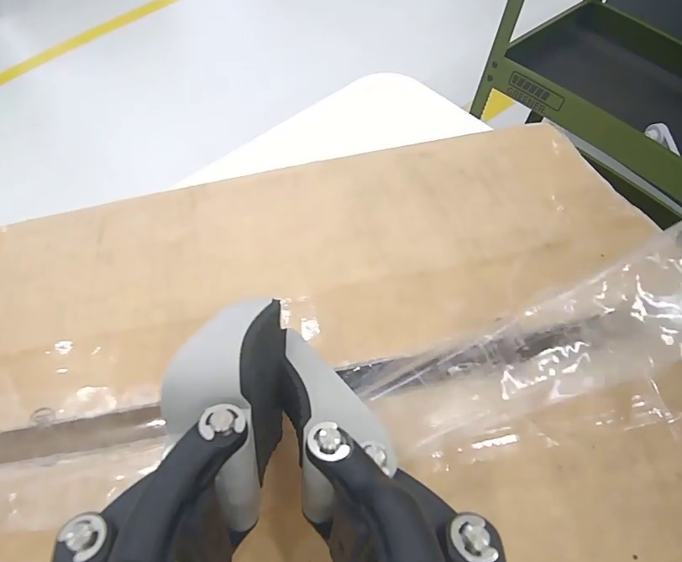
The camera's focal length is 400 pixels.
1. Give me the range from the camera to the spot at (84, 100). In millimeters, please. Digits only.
1511
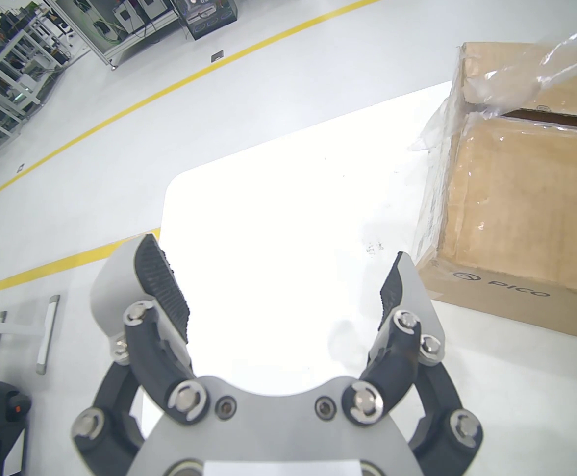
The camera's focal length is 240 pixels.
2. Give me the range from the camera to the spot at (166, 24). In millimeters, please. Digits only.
2562
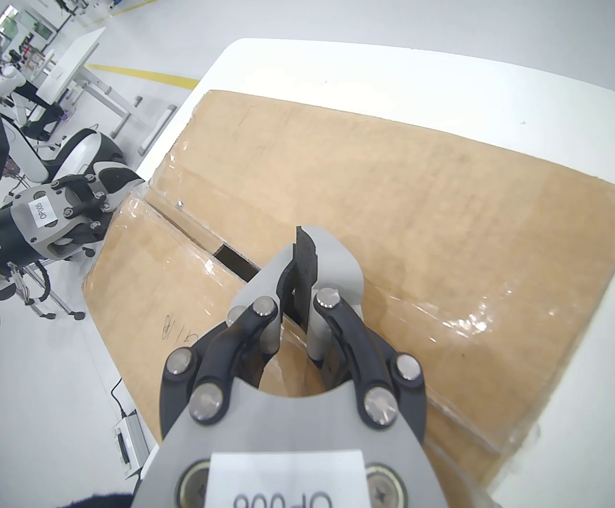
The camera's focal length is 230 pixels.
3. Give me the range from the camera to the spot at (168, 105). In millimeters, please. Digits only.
1855
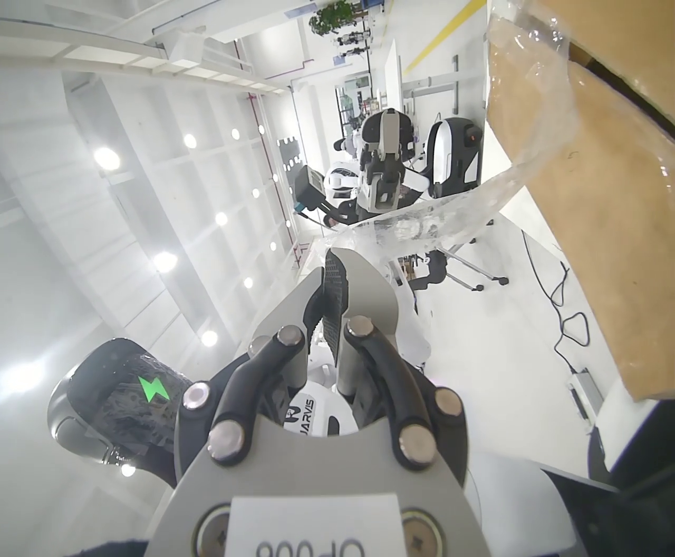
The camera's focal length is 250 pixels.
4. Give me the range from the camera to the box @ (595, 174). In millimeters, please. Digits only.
134
